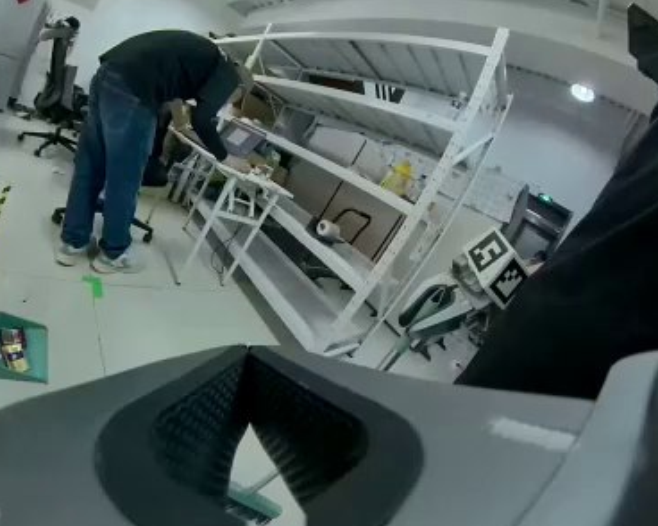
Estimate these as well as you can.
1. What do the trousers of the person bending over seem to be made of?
Blue denim
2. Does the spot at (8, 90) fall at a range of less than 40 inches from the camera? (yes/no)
no
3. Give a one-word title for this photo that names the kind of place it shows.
Workshop
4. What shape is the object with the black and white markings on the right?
It is shaped like a cube.
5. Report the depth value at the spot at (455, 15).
63.3 inches
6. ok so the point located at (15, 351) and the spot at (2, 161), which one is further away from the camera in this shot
the spot at (2, 161)
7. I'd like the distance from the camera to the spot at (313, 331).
60.6 inches
